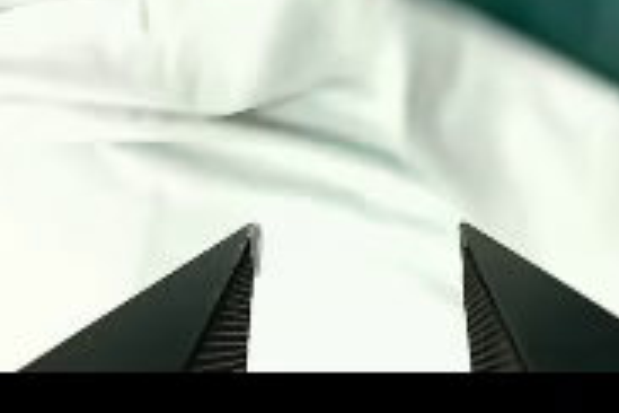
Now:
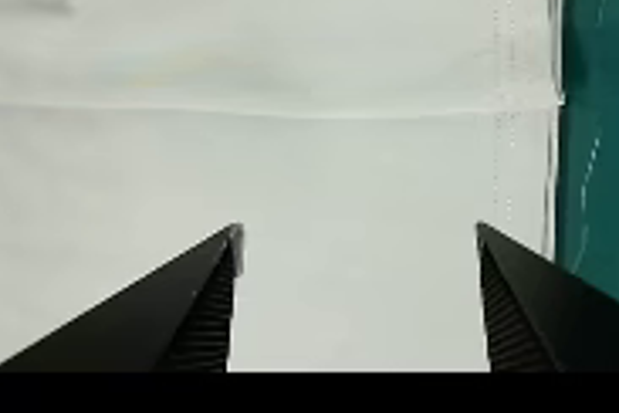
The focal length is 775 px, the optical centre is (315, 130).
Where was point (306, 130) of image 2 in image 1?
out of view
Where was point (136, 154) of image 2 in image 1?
out of view
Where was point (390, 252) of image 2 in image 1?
out of view
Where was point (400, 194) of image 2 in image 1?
out of view
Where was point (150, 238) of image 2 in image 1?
out of view
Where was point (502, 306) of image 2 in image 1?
on the gripper
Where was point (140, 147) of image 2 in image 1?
out of view
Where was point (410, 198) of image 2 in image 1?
out of view
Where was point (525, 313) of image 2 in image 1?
on the gripper
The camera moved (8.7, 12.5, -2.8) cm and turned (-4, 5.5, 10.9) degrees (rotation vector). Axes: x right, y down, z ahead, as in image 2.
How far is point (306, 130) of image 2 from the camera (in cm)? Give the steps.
Same point in image 1: out of view, so can't triangulate
Depth ≈ 37.2 cm
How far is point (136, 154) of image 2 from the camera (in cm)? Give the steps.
Same point in image 1: out of view, so can't triangulate
Depth ≈ 40.3 cm
